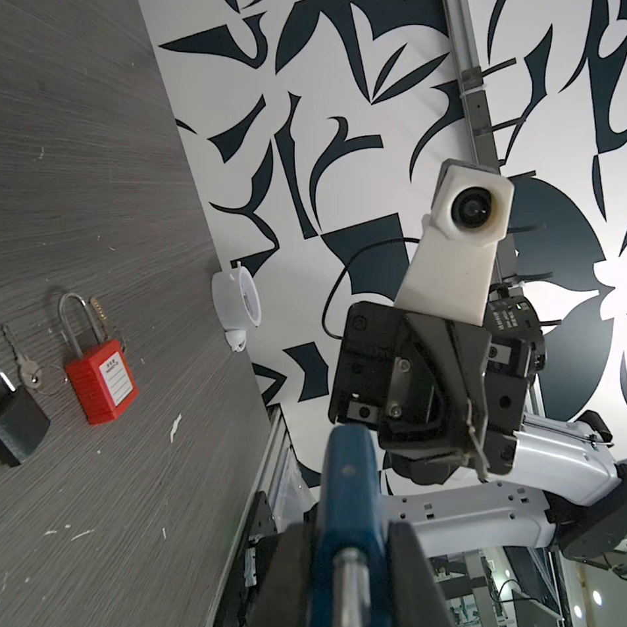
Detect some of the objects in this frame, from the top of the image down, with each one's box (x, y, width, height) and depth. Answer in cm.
1. white cup: [211, 266, 50, 85], 61.2 cm
2. red padlock: [59, 293, 79, 132], 30.7 cm

